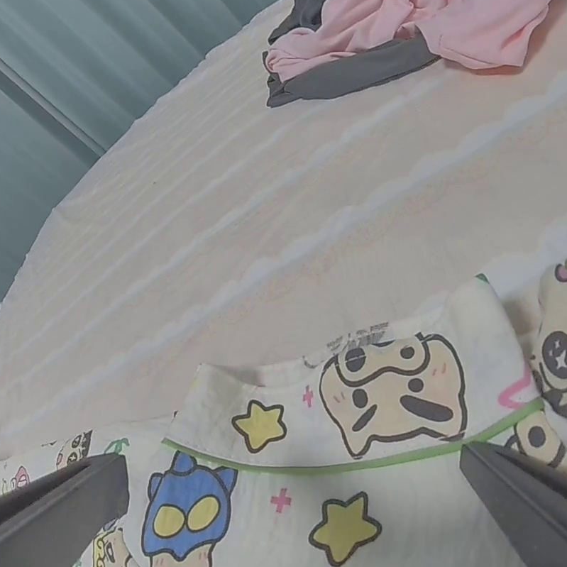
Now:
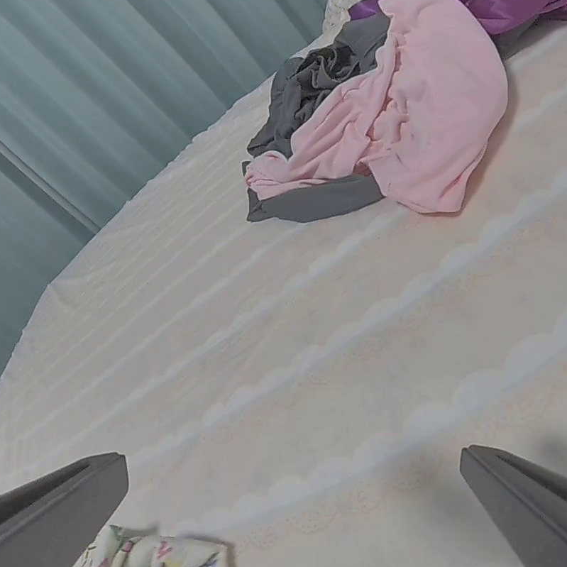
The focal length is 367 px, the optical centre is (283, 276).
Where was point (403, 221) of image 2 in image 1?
[454, 82]
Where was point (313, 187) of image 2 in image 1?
[345, 60]
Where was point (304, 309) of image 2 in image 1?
[336, 173]
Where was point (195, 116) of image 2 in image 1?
[211, 35]
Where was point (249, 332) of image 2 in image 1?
[269, 205]
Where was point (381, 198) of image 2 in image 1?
[427, 60]
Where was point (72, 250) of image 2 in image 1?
[79, 173]
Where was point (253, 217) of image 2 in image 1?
[274, 102]
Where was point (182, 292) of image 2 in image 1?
[192, 183]
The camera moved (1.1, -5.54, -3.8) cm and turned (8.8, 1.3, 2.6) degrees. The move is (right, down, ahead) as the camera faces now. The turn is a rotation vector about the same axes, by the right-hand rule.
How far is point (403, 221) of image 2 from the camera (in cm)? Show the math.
In image 1: (454, 82)
Lens distortion: too large to triangulate
Estimated depth ≈ 26.2 cm
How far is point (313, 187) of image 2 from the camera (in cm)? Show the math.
In image 1: (345, 60)
Lens distortion: too large to triangulate
Estimated depth ≈ 34.2 cm
